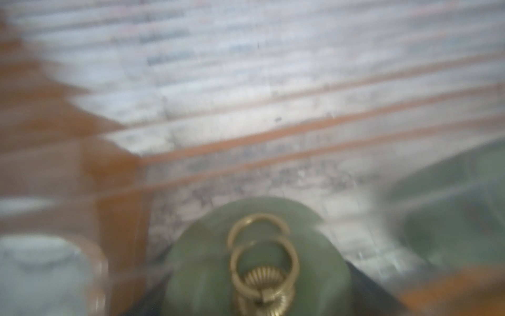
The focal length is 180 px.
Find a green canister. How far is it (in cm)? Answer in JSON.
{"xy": [253, 259], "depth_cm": 6.6}
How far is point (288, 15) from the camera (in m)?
0.325
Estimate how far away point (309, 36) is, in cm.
30.0
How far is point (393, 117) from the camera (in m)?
0.220
